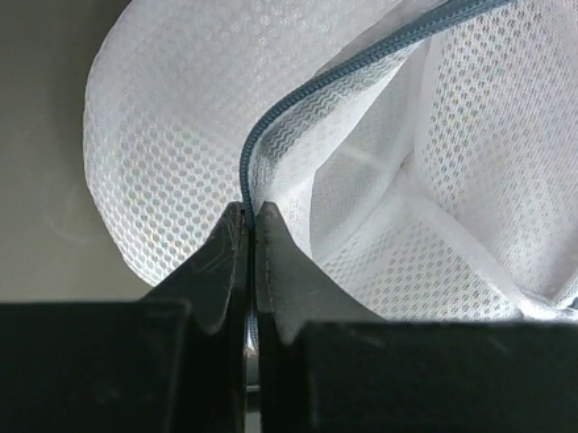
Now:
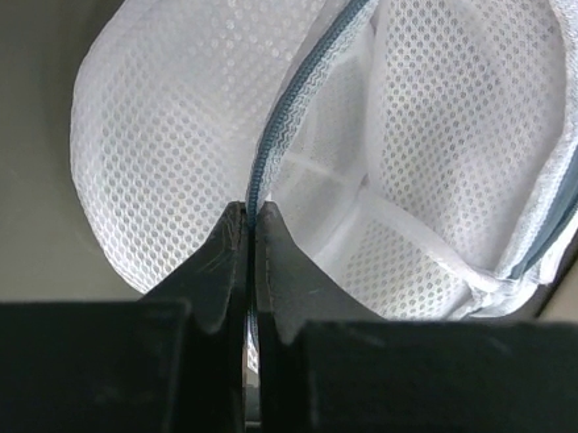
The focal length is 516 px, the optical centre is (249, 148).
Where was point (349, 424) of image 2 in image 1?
on the gripper
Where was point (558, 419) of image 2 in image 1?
on the gripper
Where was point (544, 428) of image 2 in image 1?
on the gripper
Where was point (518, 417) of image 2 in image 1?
on the gripper
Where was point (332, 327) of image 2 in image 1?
on the gripper
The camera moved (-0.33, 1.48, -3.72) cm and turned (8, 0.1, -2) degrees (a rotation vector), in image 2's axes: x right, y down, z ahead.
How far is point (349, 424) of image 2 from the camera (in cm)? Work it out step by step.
In image 1: it moves with the camera, so can't triangulate
Estimated depth: about 3.0 cm
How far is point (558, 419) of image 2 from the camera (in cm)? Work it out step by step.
In image 1: it moves with the camera, so can't triangulate
Estimated depth: about 2.9 cm
